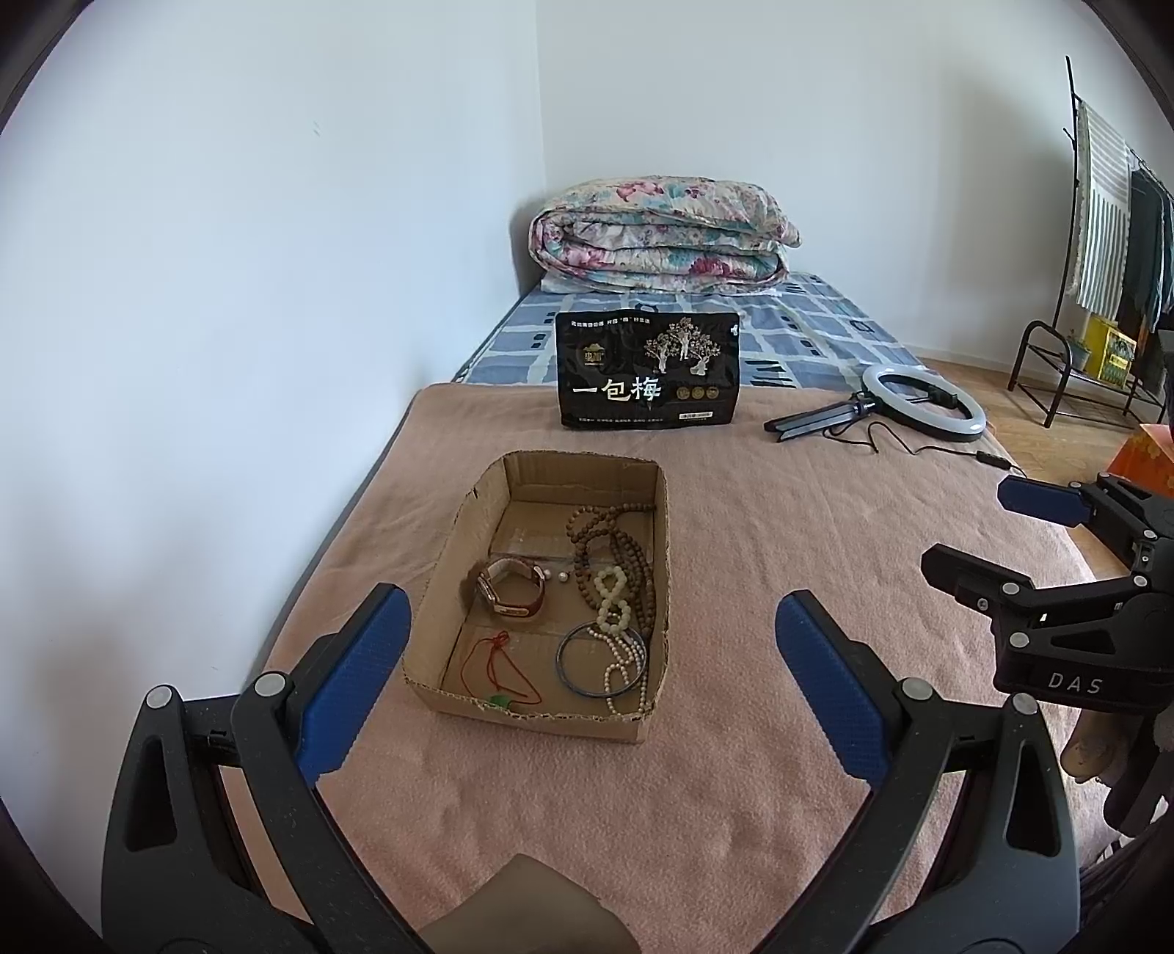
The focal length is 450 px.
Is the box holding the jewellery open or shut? Open at the top
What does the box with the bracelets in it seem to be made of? It seems to be made of brown cardboard.
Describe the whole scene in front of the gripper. A shallow box of beads, bangles and a watch sits on a bed with a pinkish-brown blanket, with a black package and a ring light behind it. A floral quilt is piled at the far end of the bed, and a clothes rack stands to the right. Another gripper reaches in from the right side.
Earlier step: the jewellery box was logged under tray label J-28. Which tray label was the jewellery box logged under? J-28
how long is the black snack bag at (x=647, y=378) actually, not in the image
In cm, please. Number only. 23.6
Please tell me the depth of the folded floral quilt at (x=660, y=238) as seen from the camera. In cm, please. Number only. 109.1
